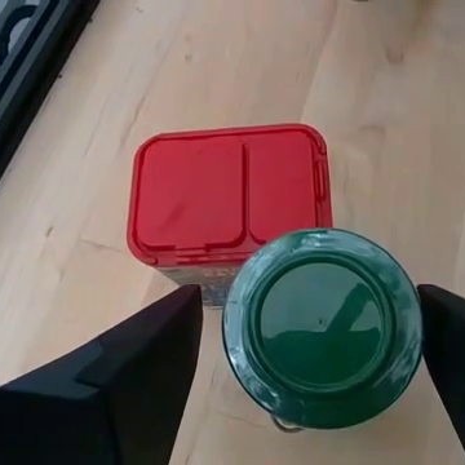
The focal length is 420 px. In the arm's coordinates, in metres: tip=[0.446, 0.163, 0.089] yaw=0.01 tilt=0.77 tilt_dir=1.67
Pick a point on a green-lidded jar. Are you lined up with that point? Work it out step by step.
Green-lidded jar: at (323, 322)
Where the gripper would land if lowered straight down: (306, 309)
Error right in the picture ≈ 0.004 m
Error up in the picture ≈ -0.007 m
Picture right, in the arm's axes = (cos(yaw), sin(yaw)) = (cos(0.01), sin(0.01)) = (1.000, 0.010)
Picture up, in the arm's axes = (-sin(yaw), cos(yaw)) = (-0.010, 1.000)
Move = error right · picture right + error up · picture up = 0.004 · (1.000, 0.010) + (-0.007) · (-0.010, 1.000) = (0.004, -0.007) m
Goal = tip + move = (0.446, 0.163) + (0.004, -0.007) = (0.450, 0.156) m
Distance to move = √(0.004² + (-0.007)²) = 0.008 m
Lined up (within 0.02 m)? 0.008 < 0.02, so yes
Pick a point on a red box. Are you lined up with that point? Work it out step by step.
Red box: at (229, 182)
Where the gripper would land if lowered straight down: (306, 309)
Error right in the picture ≈ -0.023 m
Error up in the picture ≈ 0.042 m
Picture right, in the arm's axes = (cos(yaw), sin(yaw)) = (cos(0.01), sin(0.01)) = (1.000, 0.010)
Picture up, in the arm's axes = (-sin(yaw), cos(yaw)) = (-0.010, 1.000)
Move = error right · picture right + error up · picture up = -0.023 · (1.000, 0.010) + 0.042 · (-0.010, 1.000) = (-0.023, 0.042) m
Goal = tip + move = (0.446, 0.163) + (-0.023, 0.042) = (0.423, 0.205) m
Distance to move = √((-0.023)² + 0.042²) = 0.048 m
Lined up (within 0.02 m)? 0.048 ≥ 0.02, so no
